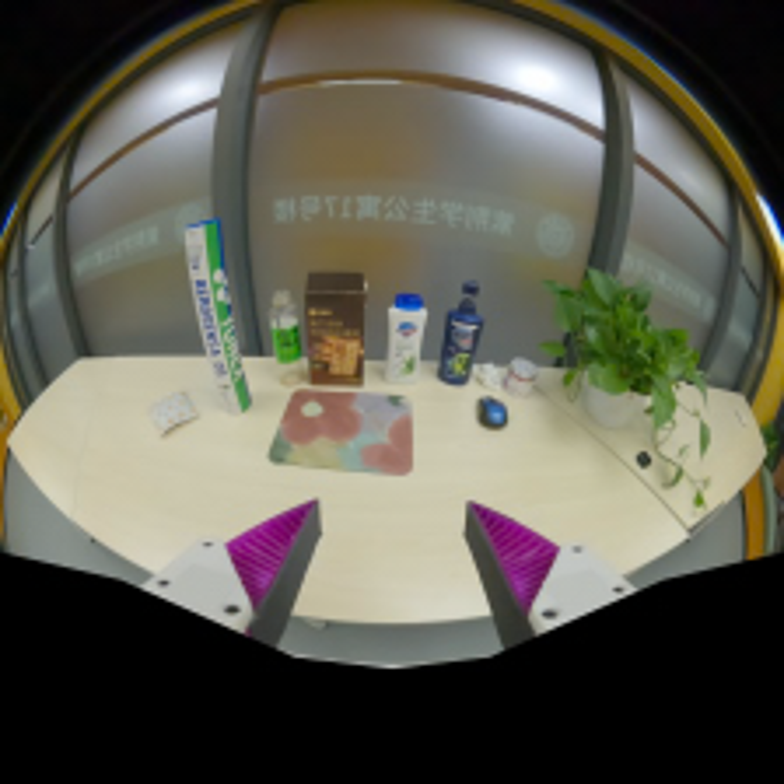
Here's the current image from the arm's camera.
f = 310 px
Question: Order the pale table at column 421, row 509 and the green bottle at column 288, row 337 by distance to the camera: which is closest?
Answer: That would be the pale table.

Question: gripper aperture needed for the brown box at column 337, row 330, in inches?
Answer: roughly 4.4 inches

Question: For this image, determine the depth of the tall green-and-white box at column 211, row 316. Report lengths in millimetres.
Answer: Depth: 442 millimetres.

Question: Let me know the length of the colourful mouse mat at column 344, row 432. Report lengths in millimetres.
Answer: 256 millimetres end to end.

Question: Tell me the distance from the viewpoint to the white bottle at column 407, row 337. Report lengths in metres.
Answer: About 0.619 metres from the camera.

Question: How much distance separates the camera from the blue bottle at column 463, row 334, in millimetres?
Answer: 620 millimetres from the camera.

